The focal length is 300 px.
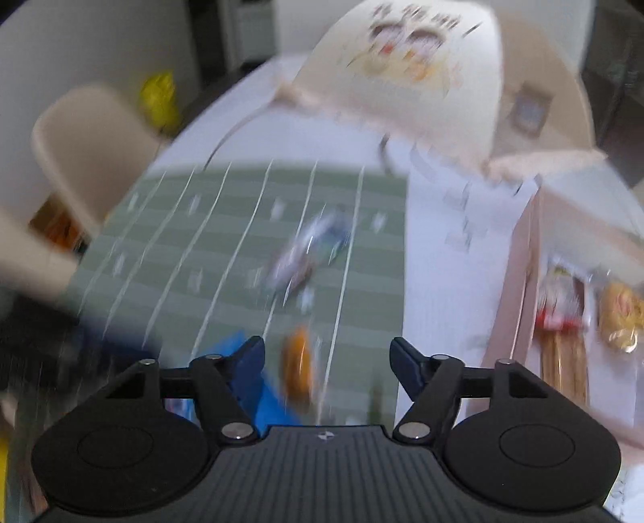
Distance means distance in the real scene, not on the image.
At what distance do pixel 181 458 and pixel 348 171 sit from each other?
0.929 ft

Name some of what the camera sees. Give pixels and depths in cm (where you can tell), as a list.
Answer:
- clear-wrapped snack (310, 253)
- mat (226, 241): 25.6 cm
- orange snack (298, 368): 16.8 cm
- blue packet (270, 398)
- beige chair (89, 140): 59.2 cm
- cream bag (423, 80): 33.2 cm

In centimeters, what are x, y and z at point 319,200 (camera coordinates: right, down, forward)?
(-0.6, -6.9, 27.9)

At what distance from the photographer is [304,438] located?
5.5 cm

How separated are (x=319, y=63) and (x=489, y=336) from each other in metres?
0.453

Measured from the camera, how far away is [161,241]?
259 millimetres

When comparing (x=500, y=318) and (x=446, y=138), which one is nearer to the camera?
(x=500, y=318)

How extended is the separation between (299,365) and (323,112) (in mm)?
386

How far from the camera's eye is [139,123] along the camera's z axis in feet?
2.523

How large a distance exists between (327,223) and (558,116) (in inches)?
19.96

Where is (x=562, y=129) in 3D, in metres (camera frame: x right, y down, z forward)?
(0.441, -0.268, 0.383)

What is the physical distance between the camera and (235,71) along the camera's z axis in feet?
9.255

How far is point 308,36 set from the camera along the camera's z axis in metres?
1.227

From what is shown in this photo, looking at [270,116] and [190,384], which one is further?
[270,116]

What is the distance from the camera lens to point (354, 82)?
1.256 ft

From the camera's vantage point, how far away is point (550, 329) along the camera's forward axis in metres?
0.169

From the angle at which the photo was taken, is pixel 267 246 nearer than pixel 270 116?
Yes

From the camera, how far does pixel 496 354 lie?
16.7 cm
